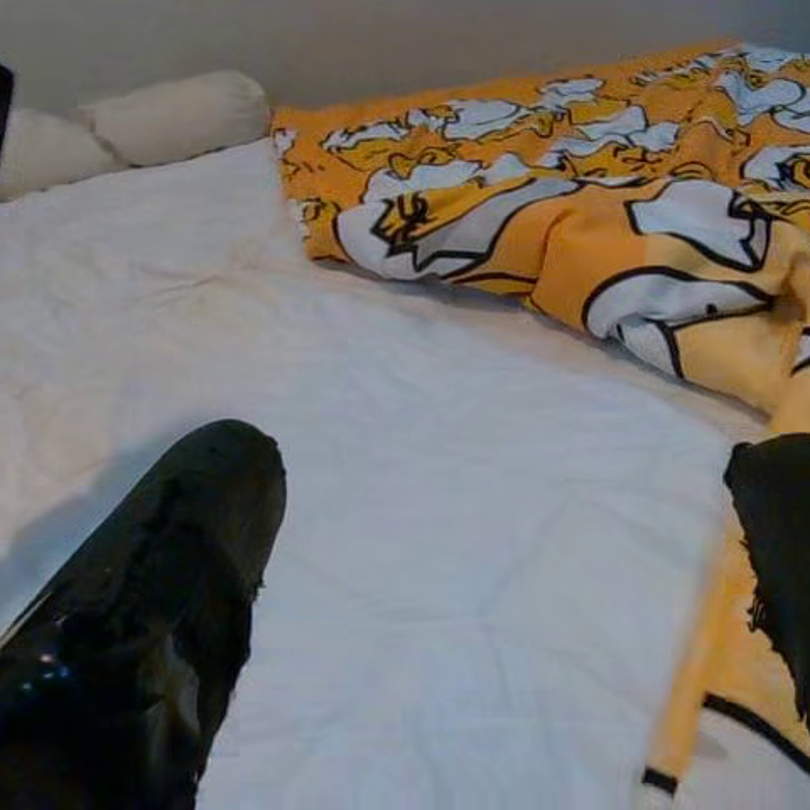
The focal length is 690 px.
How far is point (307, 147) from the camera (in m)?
0.94
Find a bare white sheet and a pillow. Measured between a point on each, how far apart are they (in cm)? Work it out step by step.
Bare white sheet: pixel (502, 527), depth ≈ 32.9 cm
Pillow: pixel (169, 122), depth ≈ 105.0 cm
Difference across the image ≈ 67.5 cm
Depth difference = 105.0 − 32.9 = 72.1 cm
Straight-line distance = √(difference across the image² + depth difference²) = √(67.5² + 72.1²) = 98.8 cm
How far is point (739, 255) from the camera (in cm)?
39.7
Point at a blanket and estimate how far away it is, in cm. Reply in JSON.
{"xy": [667, 201], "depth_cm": 45.1}
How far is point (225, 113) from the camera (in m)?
1.07
